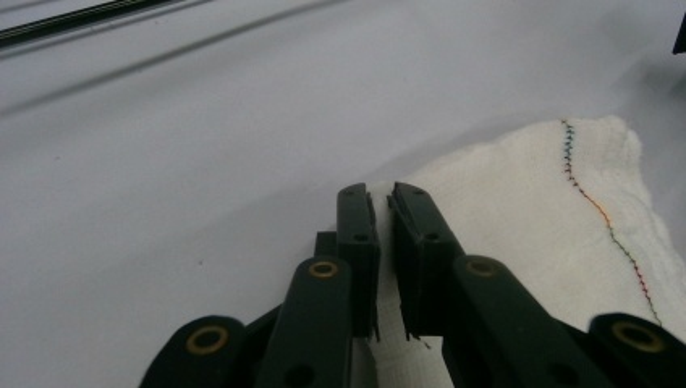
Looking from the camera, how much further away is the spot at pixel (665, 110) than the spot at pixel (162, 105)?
~7.4 cm
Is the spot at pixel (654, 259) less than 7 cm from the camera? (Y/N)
N
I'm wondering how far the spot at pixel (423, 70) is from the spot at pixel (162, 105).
~10.8 cm
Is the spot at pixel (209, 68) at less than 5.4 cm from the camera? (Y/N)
N
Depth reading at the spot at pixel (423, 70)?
~15.7 cm
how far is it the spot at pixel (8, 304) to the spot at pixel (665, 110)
~29.3 cm
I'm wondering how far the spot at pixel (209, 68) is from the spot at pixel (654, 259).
~17.2 cm
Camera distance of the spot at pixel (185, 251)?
~10.3 cm
